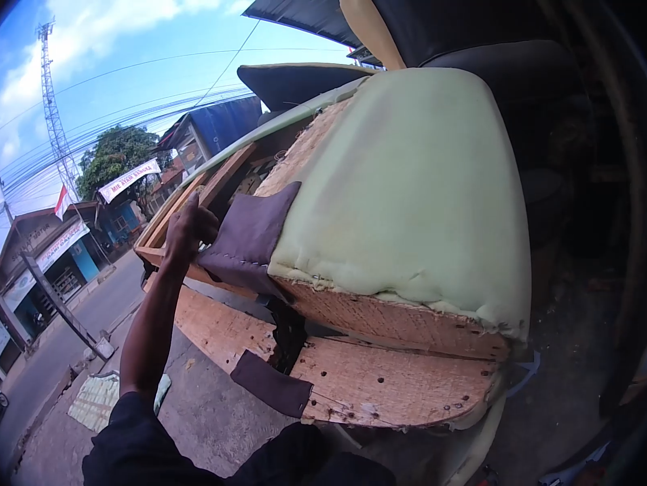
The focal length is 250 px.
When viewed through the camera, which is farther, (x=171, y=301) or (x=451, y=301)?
(x=171, y=301)

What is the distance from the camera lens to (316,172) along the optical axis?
296mm

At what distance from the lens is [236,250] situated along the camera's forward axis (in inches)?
11.66

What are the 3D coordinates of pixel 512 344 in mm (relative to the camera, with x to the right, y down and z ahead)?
(159, 82, 148)

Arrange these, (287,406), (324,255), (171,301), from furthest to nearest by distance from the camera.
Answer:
(171,301), (287,406), (324,255)

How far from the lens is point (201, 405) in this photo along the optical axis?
90.7 cm

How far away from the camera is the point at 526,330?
0.138 m

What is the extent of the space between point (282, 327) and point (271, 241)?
0.143 meters

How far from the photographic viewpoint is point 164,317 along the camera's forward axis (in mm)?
332

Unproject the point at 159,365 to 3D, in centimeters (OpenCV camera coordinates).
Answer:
(-26.6, 19.9, 30.4)

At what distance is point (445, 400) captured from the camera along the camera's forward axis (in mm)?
200

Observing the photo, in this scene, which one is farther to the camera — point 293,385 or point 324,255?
point 293,385

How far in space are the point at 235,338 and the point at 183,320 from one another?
262 mm

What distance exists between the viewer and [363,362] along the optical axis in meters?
0.283

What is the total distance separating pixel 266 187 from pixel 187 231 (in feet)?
0.488

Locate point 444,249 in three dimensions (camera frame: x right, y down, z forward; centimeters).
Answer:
(9.2, 0.5, 17.3)

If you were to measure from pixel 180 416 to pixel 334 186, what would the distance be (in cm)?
129.7

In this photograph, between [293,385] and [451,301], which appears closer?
[451,301]

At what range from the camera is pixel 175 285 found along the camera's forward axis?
1.157 feet

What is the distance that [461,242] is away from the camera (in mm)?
170

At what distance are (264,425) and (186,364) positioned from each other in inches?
29.62

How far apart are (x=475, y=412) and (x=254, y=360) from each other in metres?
0.338

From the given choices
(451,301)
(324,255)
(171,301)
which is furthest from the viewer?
(171,301)
